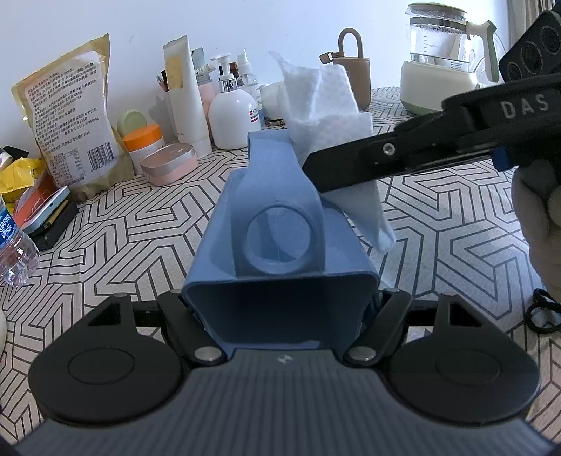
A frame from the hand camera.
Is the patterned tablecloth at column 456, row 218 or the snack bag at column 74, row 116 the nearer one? patterned tablecloth
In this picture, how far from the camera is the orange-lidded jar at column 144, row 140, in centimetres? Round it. 33
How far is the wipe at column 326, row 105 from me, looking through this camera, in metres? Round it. 0.11
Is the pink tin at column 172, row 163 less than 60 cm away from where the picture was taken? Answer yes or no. Yes.
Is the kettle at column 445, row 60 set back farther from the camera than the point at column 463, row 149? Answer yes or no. Yes.
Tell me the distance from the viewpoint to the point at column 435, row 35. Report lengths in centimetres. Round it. 32
